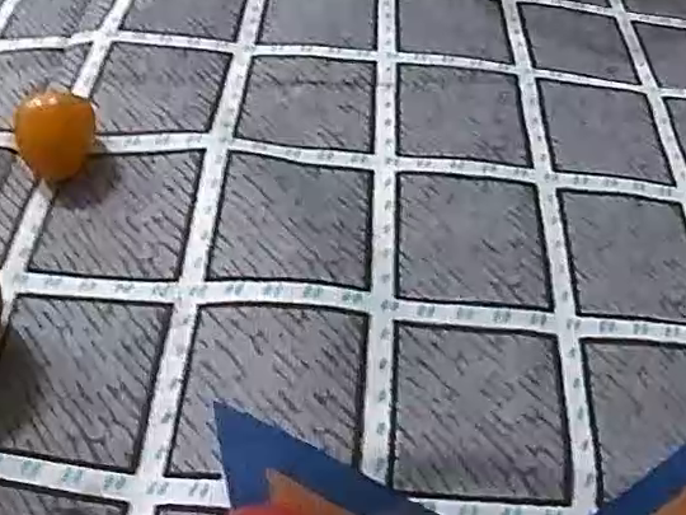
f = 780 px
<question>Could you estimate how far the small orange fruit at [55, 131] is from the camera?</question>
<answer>172mm</answer>
